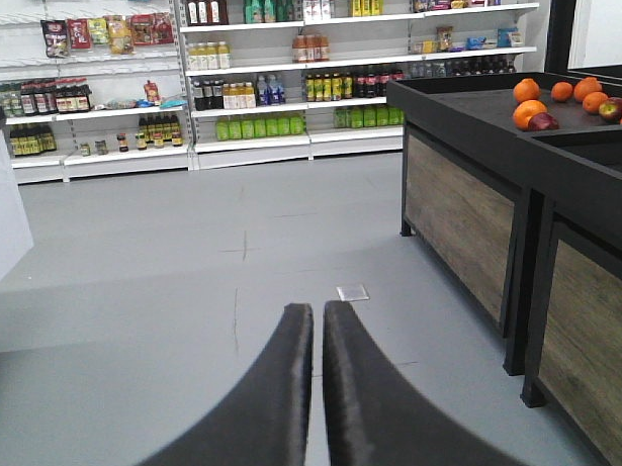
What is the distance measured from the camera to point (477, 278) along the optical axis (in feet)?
5.551

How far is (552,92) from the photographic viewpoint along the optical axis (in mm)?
1985

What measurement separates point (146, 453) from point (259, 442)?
4.840 feet

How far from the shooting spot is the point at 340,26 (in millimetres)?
4048

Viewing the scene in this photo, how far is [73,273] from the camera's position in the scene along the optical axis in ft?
7.823

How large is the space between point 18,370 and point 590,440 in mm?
1709

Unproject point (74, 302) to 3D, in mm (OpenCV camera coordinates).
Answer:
(-985, 290, 2121)

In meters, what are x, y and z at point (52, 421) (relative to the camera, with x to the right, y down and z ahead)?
(-0.752, 0.546, 1.494)

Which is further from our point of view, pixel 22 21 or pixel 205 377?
pixel 22 21

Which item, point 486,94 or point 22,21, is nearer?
point 486,94

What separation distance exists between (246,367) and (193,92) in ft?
9.576

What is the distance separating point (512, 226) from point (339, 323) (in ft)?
4.622

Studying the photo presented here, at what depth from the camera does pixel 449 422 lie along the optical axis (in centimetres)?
7.2

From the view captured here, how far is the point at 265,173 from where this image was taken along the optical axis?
12.328 feet

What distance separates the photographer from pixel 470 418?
1396 millimetres

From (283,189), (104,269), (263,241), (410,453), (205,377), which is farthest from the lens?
(283,189)

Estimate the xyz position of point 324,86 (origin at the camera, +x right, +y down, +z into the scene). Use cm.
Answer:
(10.5, -117.7, 397.6)

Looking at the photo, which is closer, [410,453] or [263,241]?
[410,453]

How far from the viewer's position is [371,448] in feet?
0.210

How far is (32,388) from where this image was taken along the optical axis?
163.2 centimetres

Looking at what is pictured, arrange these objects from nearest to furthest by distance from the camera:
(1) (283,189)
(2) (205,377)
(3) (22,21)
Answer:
(2) (205,377) < (1) (283,189) < (3) (22,21)

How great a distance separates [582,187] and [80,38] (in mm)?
3874

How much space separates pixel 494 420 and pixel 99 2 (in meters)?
3.893
